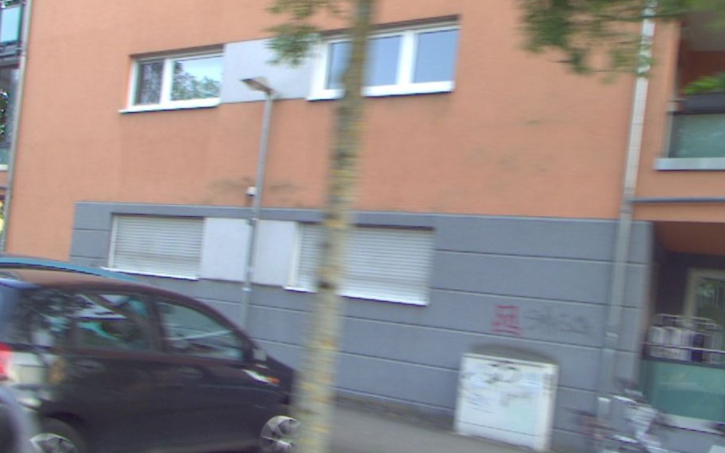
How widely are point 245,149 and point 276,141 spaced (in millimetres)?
660

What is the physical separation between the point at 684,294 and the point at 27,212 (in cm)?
1261

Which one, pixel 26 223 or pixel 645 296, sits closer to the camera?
pixel 645 296

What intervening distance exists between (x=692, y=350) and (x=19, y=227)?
13320mm

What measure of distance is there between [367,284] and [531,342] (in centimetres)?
277

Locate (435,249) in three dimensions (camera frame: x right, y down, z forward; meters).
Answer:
(0.99, 0.31, 10.68)

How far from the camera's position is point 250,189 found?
12886 mm

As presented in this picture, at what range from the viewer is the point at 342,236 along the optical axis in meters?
4.77

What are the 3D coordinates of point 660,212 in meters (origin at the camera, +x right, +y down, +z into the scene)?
(3.42, -0.16, 8.98)

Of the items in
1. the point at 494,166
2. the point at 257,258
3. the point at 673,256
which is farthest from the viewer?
the point at 257,258

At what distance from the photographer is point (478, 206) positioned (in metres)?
10.4

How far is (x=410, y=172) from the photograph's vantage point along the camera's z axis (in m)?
11.1

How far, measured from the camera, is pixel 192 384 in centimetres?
609

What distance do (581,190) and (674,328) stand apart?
3.12 metres

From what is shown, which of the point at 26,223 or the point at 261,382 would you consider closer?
the point at 261,382

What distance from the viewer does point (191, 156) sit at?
13881 millimetres

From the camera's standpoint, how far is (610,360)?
8959 mm

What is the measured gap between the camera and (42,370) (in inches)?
201

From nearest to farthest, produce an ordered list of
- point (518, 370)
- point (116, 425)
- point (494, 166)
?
point (116, 425) → point (518, 370) → point (494, 166)

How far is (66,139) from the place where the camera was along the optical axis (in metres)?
16.1

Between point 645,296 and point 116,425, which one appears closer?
point 116,425

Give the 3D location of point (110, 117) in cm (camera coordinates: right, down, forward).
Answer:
(-465, -189, 1535)

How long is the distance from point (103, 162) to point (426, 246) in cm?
726
